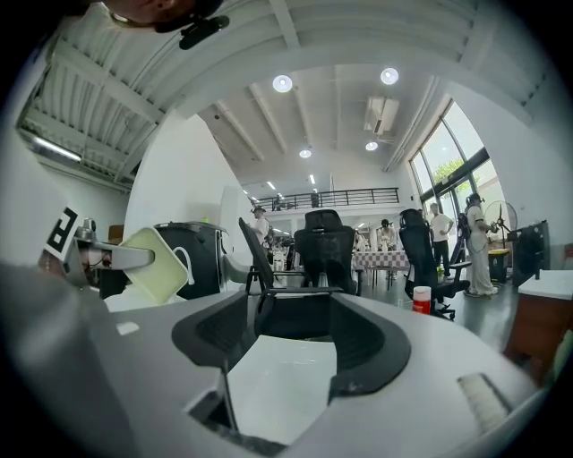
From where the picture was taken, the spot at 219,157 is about 2.9 m away.
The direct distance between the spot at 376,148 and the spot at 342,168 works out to 1.8 m.
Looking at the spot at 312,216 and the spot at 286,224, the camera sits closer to the spot at 312,216.
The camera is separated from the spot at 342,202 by 5.7 m.
